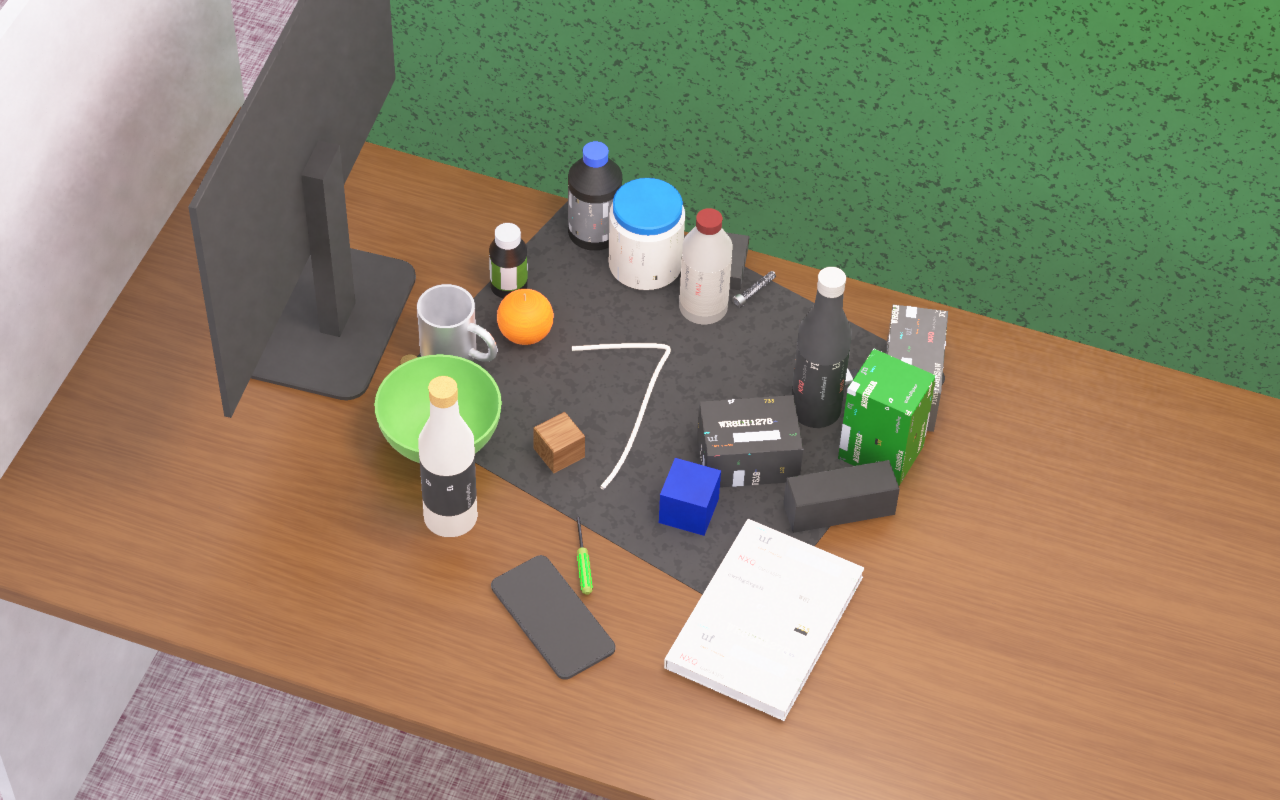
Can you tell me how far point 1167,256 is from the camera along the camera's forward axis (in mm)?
3239

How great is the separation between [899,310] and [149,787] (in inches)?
47.83

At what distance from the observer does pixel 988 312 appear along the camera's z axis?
3436mm

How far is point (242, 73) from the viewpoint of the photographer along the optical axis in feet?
13.807

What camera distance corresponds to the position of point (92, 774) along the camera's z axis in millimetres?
3387

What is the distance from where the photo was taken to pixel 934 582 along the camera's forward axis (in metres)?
2.806

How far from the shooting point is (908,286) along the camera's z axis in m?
3.452

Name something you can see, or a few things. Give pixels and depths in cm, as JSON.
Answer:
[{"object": "jar", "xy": [646, 234], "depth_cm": 297.7}]

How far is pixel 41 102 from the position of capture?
269.6 centimetres

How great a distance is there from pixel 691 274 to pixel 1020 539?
49.0cm

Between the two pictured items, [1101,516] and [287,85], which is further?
[1101,516]

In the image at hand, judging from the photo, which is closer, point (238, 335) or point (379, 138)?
point (238, 335)

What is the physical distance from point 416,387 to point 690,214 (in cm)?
70.3

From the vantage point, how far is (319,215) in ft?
9.273

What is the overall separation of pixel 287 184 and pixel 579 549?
511mm

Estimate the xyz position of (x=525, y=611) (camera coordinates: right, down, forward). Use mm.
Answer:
(-124, 230, 2760)

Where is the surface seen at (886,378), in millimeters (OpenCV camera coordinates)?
(273, -24, 2813)
